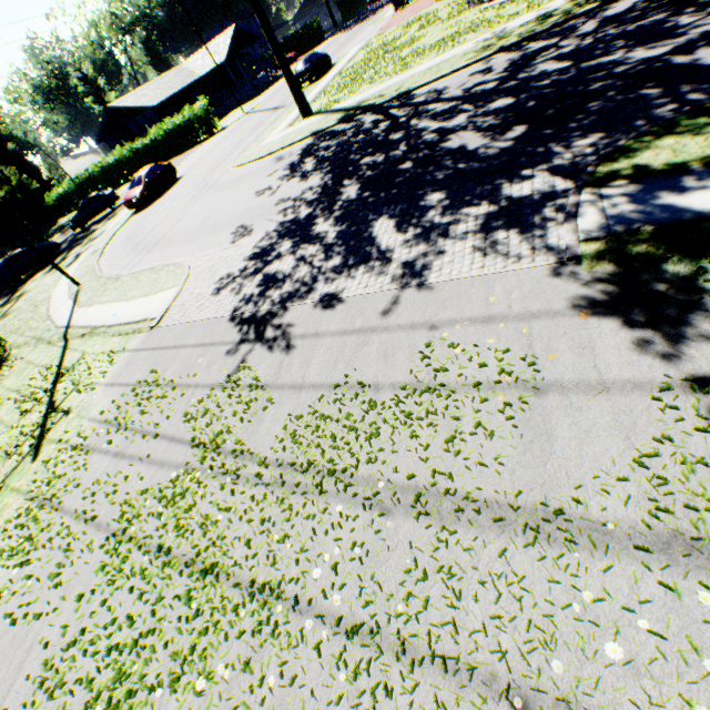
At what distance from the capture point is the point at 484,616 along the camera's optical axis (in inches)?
115

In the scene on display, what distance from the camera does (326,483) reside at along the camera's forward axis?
4.38 metres

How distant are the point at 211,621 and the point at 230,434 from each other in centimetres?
245

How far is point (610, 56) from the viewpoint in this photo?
28.4 feet

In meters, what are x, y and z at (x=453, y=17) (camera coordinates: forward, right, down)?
(21.31, 5.89, -20.28)

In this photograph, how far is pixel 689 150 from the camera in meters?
5.27

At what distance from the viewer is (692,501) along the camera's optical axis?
2836 mm

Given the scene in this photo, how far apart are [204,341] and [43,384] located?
6.70 metres

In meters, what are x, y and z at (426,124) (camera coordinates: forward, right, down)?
(11.12, 2.24, -7.21)

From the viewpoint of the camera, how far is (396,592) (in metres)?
3.30

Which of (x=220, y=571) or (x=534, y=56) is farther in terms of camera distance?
(x=534, y=56)

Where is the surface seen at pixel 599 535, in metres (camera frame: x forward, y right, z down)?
(2.95, 2.03, 1.50)

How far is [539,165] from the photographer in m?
6.86

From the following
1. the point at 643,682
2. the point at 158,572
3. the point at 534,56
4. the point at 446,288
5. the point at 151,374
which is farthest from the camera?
the point at 534,56

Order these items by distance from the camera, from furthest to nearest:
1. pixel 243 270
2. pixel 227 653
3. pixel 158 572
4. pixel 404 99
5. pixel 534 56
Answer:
pixel 404 99 → pixel 534 56 → pixel 243 270 → pixel 158 572 → pixel 227 653

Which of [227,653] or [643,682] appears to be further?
[227,653]

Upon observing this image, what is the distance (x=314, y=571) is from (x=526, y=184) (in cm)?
714

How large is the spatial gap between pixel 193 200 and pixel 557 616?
21.9 m

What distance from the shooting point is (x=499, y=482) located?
3541 millimetres

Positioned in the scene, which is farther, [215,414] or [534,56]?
[534,56]

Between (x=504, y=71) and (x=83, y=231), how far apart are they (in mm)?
34667

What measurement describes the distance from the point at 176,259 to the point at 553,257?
12736 millimetres

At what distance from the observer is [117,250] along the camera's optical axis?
1933cm
